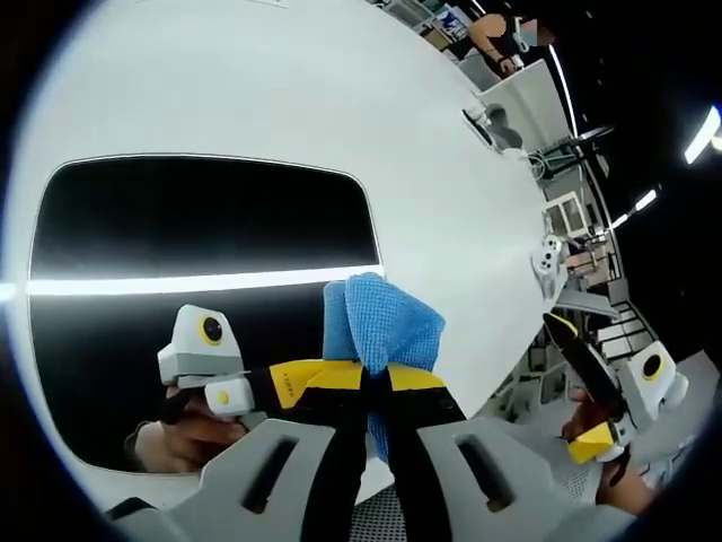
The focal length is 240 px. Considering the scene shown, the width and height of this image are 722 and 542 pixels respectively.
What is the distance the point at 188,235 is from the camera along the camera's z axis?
0.305 feet

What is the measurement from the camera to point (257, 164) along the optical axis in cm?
12.5

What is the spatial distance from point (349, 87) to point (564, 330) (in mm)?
349

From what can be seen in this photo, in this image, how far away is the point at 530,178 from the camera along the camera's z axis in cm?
94.2

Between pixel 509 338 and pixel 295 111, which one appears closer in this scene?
pixel 295 111

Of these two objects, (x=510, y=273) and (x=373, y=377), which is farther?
(x=510, y=273)

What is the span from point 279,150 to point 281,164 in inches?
0.56

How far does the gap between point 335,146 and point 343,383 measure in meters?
0.17

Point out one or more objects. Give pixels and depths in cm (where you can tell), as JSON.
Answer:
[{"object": "dark mirror", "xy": [203, 260]}, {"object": "blue cloth", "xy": [384, 322], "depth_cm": 11.8}]

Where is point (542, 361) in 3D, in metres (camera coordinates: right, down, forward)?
(1.587, 0.887, 1.665)

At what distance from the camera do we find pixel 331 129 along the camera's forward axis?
174 millimetres

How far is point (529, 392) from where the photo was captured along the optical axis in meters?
1.72

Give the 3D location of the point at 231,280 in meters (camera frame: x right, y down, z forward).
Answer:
(-0.068, 0.007, 0.103)

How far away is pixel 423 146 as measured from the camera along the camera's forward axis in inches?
10.32

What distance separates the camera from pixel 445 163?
28.6cm

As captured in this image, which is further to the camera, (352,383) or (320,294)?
(320,294)

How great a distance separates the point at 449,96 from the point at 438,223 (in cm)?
45.1

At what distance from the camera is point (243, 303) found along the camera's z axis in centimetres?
10.4
